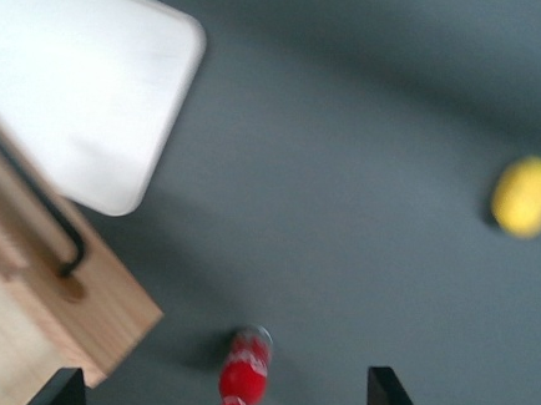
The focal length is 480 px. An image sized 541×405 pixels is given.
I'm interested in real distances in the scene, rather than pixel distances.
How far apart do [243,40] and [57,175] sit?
11.62 inches

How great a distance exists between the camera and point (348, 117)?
594 millimetres

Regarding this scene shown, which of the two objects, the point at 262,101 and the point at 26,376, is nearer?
the point at 26,376

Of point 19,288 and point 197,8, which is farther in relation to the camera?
point 197,8

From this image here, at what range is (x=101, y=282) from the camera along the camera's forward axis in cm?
37.1

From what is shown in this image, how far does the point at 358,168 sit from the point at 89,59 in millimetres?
365

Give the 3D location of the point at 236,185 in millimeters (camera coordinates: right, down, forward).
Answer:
(-44, -22, 611)

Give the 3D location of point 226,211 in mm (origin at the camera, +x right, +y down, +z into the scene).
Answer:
(-57, 11, 615)

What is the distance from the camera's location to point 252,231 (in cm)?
61.7

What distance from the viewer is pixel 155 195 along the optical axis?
2.024 feet

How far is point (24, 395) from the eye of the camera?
1.249 feet

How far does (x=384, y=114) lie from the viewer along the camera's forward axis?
1.942 feet

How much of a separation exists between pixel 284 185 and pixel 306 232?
66mm

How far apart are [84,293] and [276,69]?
1.207ft

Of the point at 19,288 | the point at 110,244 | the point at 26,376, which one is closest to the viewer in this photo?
the point at 19,288

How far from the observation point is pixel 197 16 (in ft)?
1.927

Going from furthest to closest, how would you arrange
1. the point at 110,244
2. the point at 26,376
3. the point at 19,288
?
the point at 110,244
the point at 26,376
the point at 19,288

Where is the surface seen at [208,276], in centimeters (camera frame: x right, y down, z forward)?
(-8.1, 9.7, 62.7)

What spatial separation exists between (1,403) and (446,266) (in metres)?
0.507

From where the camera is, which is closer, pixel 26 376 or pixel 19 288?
pixel 19 288

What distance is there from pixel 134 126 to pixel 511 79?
462mm

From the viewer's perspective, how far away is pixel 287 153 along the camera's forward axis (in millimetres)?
603

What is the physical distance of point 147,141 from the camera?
0.607 m
